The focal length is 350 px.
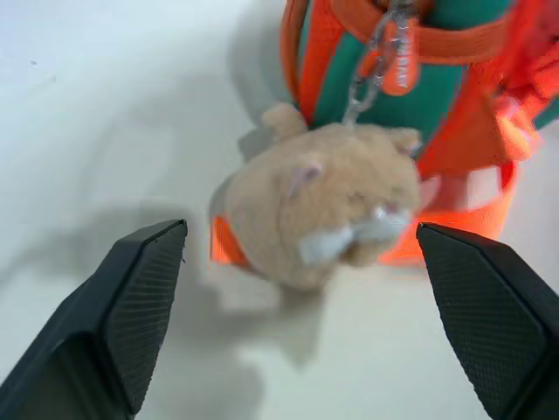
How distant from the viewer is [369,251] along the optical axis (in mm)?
117

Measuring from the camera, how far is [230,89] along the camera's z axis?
0.192 metres

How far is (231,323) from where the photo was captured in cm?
14.3

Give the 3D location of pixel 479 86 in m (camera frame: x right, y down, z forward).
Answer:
(0.067, -0.042, 0.115)

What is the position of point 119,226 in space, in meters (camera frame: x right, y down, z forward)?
(-0.072, 0.007, 0.155)

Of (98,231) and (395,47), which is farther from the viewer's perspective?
(98,231)

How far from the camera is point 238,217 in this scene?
4.88 inches

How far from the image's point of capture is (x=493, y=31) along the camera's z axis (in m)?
0.104

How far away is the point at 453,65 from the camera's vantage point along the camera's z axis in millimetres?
109

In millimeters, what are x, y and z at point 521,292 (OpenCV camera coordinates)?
(46, 15, 64)

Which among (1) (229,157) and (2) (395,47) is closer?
(2) (395,47)

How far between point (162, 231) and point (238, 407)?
80 mm

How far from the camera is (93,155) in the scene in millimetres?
168

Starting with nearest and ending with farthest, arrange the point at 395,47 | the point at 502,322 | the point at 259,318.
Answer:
1. the point at 502,322
2. the point at 395,47
3. the point at 259,318

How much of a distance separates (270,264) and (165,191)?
0.070m

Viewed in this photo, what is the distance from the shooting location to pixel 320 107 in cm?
14.3

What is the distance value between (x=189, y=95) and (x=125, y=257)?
138mm

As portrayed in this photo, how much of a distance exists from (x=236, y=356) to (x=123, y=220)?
78mm

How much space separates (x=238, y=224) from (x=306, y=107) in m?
0.063

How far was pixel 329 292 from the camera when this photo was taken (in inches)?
5.94

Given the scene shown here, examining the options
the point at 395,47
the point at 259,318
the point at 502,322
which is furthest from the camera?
the point at 259,318

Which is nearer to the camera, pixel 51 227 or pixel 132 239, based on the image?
pixel 132 239

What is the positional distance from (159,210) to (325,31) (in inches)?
4.02
